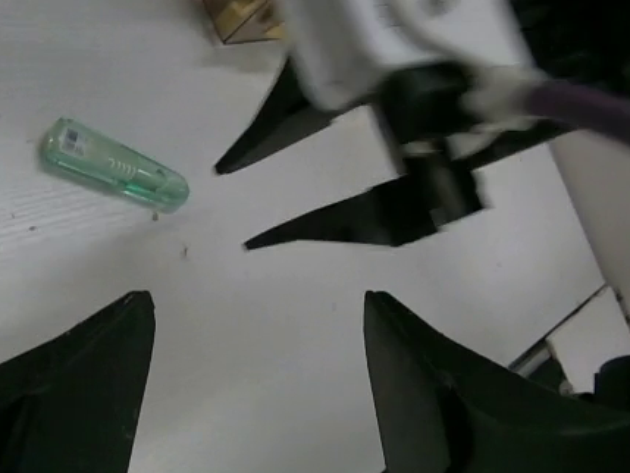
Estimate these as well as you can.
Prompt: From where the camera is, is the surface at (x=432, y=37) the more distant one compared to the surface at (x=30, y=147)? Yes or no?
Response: No.

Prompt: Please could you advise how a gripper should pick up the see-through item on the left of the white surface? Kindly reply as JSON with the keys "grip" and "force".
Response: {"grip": "close the fingers across its narrow sides, near the middle", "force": "gentle"}

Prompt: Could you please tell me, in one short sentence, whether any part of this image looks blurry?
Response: Yes, the robotic arm at the upper right is blurred, especially away from its fingertips.

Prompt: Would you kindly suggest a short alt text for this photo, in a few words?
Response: Robot gripper near a translucent green item

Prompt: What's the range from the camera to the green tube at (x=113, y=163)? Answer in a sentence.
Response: Looking through the camera, the green tube at (x=113, y=163) is about 30.9 cm away.

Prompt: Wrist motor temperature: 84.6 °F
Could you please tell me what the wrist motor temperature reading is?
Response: 84.6 °F

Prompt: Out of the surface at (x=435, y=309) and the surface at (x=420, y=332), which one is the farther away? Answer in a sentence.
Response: Between the surface at (x=435, y=309) and the surface at (x=420, y=332), the greater distance from the camera belongs to the surface at (x=435, y=309).

